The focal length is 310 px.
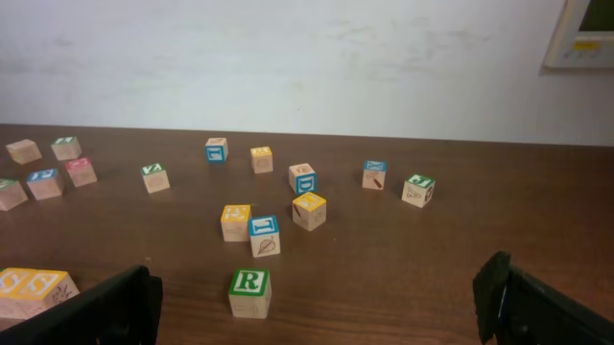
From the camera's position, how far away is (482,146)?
22.75 inches

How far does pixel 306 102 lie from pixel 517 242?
0.41 m

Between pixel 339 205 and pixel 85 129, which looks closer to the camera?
pixel 339 205

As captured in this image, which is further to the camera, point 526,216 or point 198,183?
point 198,183

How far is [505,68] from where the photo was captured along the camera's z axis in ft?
1.74

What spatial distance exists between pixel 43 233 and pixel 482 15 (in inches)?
27.27

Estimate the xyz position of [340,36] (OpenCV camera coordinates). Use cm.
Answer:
(6.1, -23.2, 53.3)

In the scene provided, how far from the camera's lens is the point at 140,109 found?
64.6 cm

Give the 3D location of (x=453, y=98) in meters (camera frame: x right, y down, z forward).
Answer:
(0.271, -0.134, 0.564)

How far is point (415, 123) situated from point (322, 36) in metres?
0.24

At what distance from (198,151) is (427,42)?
1.449 feet

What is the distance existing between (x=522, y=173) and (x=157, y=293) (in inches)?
21.72

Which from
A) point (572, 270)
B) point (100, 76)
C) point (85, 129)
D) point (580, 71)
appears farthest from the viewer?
point (85, 129)

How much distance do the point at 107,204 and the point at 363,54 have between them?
465 mm

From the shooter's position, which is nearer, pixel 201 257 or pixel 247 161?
pixel 201 257

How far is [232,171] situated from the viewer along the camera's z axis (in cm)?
50.2

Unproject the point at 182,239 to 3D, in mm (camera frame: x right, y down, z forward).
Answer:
(-142, 79, 363)

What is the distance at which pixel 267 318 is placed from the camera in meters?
0.27

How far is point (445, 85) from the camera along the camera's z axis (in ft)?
1.82

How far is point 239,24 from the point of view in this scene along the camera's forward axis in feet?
1.78

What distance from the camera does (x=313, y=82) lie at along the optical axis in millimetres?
578

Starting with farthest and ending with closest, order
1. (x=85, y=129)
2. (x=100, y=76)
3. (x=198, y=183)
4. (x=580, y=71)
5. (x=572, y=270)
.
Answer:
(x=85, y=129)
(x=100, y=76)
(x=580, y=71)
(x=198, y=183)
(x=572, y=270)

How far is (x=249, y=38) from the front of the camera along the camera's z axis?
1.809 ft
